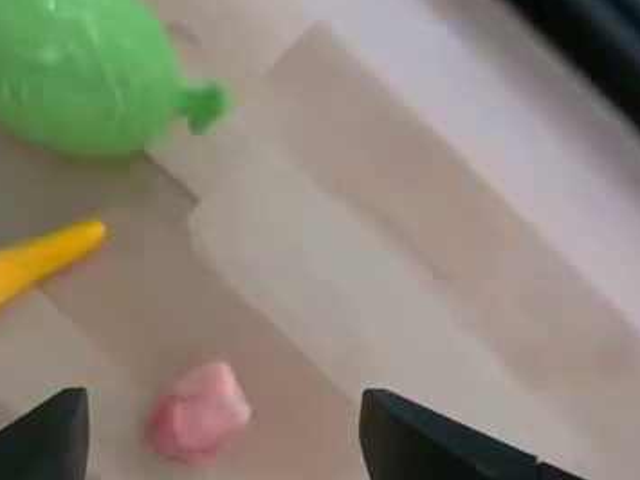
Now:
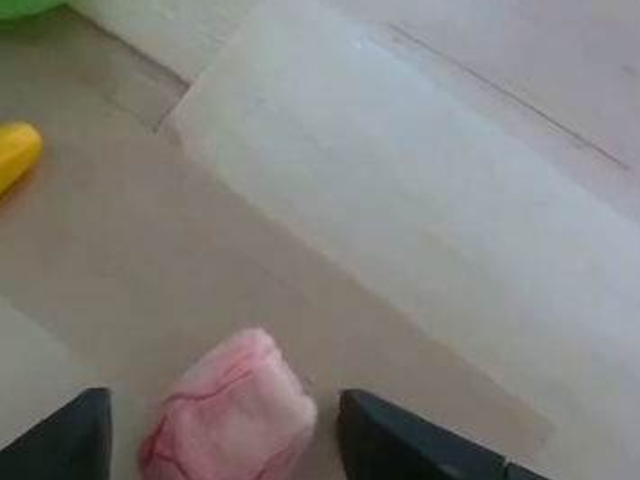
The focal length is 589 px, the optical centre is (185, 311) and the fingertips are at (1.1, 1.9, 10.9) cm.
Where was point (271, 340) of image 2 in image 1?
[229, 369]
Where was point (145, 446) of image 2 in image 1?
[150, 420]
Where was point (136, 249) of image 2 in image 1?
[156, 302]
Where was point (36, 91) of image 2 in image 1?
[106, 196]
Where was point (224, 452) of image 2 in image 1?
[196, 429]
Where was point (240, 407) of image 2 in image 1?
[207, 406]
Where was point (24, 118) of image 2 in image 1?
[98, 215]
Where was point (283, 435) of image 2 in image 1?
[230, 425]
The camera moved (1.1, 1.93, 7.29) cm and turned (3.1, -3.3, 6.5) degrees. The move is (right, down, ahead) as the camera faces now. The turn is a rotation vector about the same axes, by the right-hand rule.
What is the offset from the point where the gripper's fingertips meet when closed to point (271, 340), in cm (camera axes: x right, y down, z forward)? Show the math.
Same point in image 1: (229, 369)
Lens distortion: small
Without the rotation = (229, 369) rotated by (-3.1, 3.3, -6.5) degrees = (272, 394)
Shift in y = 394 − 340 = 54 px
Pixels from centre = 394 − 311 = 83 px
Depth = (focal length × move down − pixels from centre × move ahead) ÷ shift = (589 × 1.93 − 83 × 7.29) ÷ 54 = (1136.77 − 605.07) ÷ 54 = 531.7 ÷ 54 = 9.8 cm
Right of the camera = (x − centre x) × depth ÷ focal length = (271 − 185) × 9.8 ÷ 589 = 1.4 cm
Down from the camera = (y − centre y) × depth ÷ focal length = (340 − 311) × 9.8 ÷ 589 = 0.5 cm
Offset = (right, down, depth) − fingertips = (1.4, 0.5, 9.8) − (1.1, 1.9, 10.9) = (0.3, -1.4, -1.1) cm
Between the fingers? maybe
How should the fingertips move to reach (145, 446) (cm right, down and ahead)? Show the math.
Same point in image 1: (150, 420)
Lens distortion: small
Without the rotation = (150, 420) rotated by (-3.1, 3.3, -6.5) degrees = (198, 455)
Shift in x = 198 − 145 = 53 px
Pixels from centre = 198 − 185 = 13 px
Depth = (focal length × move right − pixels from centre × move ahead) ÷ shift = (589 × 1.1 − 13 × 7.29) ÷ 53 = (647.9 − 94.77) ÷ 53 = 553.13 ÷ 53 = 10.4 cm
Right of the camera = (x − centre x) × depth ÷ focal length = (145 − 185) × 10.4 ÷ 589 = -0.7 cm
Down from the camera = (y − centre y) × depth ÷ focal length = (446 − 311) × 10.4 ÷ 589 = 2.4 cm
Offset = (right, down, depth) − fingertips = (-0.7, 2.4, 10.4) − (1.1, 1.9, 10.9) = (-1.8, 0.5, -0.5) cm
Between the fingers? yes
